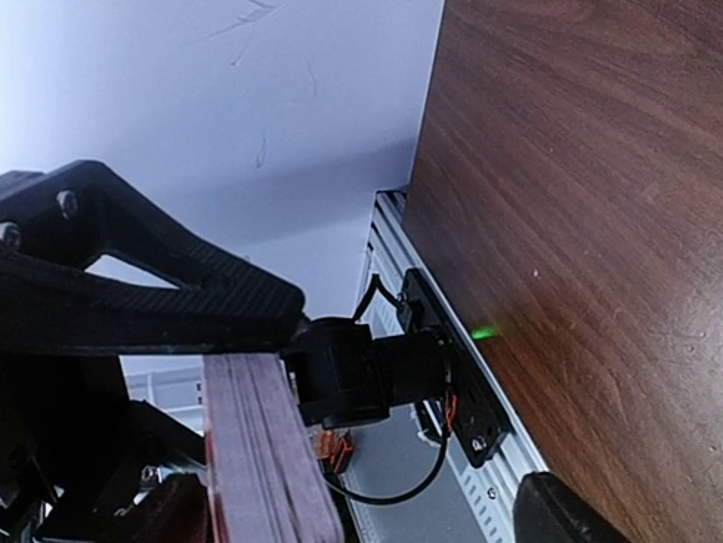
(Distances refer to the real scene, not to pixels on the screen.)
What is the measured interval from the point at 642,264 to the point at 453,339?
0.709 feet

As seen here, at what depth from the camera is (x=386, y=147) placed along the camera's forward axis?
54.3 cm

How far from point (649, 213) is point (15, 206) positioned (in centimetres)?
26.1

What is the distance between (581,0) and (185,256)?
0.263m

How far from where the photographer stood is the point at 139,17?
14.83 inches

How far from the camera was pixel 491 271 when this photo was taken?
0.376 meters

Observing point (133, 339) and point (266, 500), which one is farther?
point (133, 339)

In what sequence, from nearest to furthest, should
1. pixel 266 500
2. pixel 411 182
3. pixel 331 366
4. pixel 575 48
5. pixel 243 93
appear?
pixel 266 500 → pixel 575 48 → pixel 331 366 → pixel 243 93 → pixel 411 182

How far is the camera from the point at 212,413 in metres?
0.076

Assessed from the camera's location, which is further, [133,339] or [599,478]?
[599,478]

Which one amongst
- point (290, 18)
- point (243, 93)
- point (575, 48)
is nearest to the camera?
point (575, 48)

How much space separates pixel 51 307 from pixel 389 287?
508 mm

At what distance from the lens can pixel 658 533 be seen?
0.731ft

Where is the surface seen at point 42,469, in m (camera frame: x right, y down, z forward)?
(-0.095, 0.061, 0.122)

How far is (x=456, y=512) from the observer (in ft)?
1.484

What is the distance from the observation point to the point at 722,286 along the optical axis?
18.8 cm

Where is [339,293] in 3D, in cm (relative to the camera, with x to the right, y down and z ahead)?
(-3.0, 3.0, 68.6)

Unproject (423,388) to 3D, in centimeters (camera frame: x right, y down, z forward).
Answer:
(5.3, 10.1, 42.3)

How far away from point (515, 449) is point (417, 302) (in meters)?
0.176

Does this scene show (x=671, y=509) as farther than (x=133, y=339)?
Yes

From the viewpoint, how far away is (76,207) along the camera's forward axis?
0.353ft

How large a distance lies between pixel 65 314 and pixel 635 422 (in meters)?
0.274

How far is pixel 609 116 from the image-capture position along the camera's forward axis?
9.52 inches
